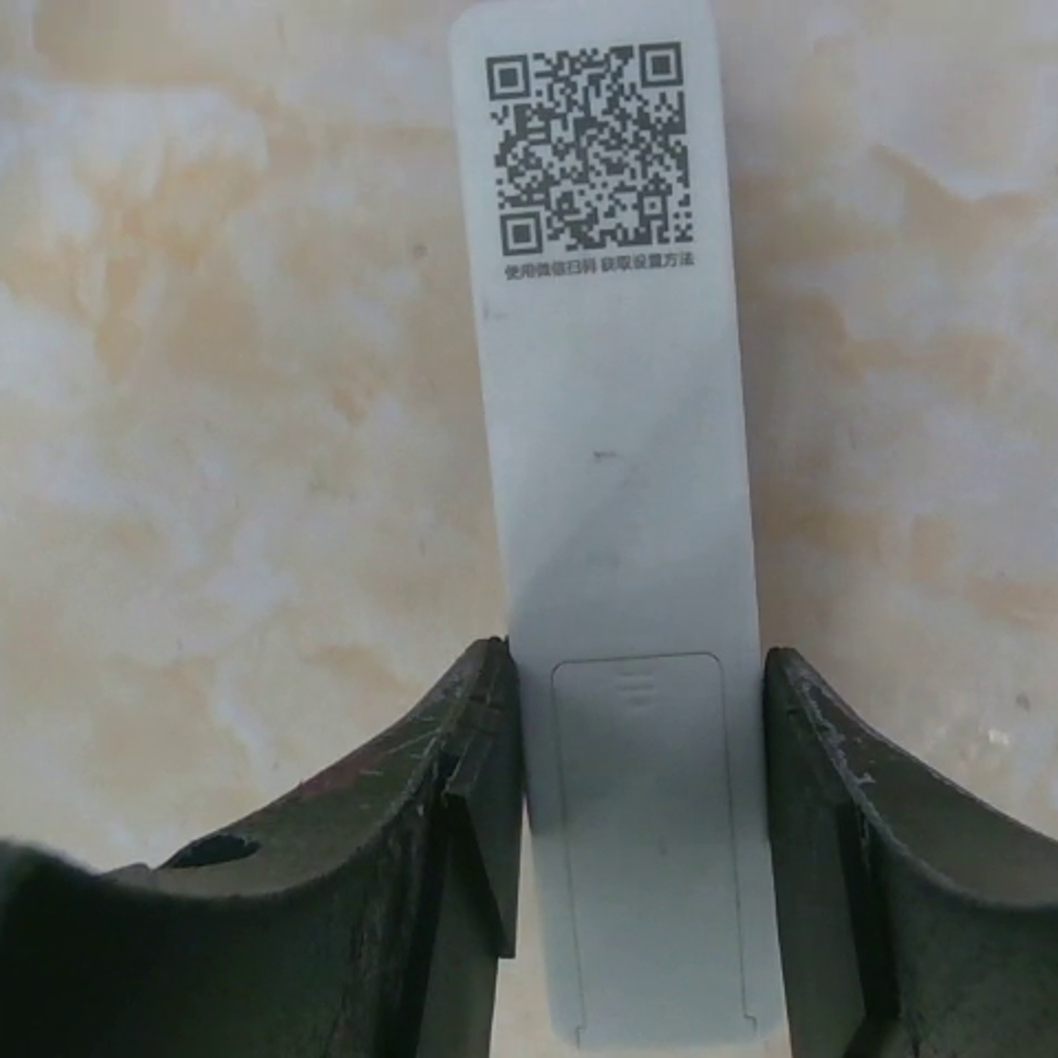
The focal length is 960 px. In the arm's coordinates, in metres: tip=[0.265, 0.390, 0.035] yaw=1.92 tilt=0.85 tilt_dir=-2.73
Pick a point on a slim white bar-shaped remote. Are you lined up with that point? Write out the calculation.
Slim white bar-shaped remote: at (585, 76)
Where the gripper would land if lowered vertically: (647, 666)
Error right in the image: about -0.005 m
Error up in the image: about 0.080 m
Image right, in the arm's axes = (cos(yaw), sin(yaw)) = (cos(1.92), sin(1.92)) = (-0.342, 0.940)
Image up, in the arm's axes = (-sin(yaw), cos(yaw)) = (-0.940, -0.342)
Move = error right * image right + error up * image up = -0.005 * (-0.342, 0.940) + 0.080 * (-0.940, -0.342) = (-0.073, -0.032) m
New position = tip + move = (0.265, 0.390) + (-0.073, -0.032) = (0.192, 0.358) m
Distance to move = sqrt((-0.073)^2 + (-0.032)^2) = 0.080 m
Lined up (within 0.02 m)? 0.080 >= 0.02, so no
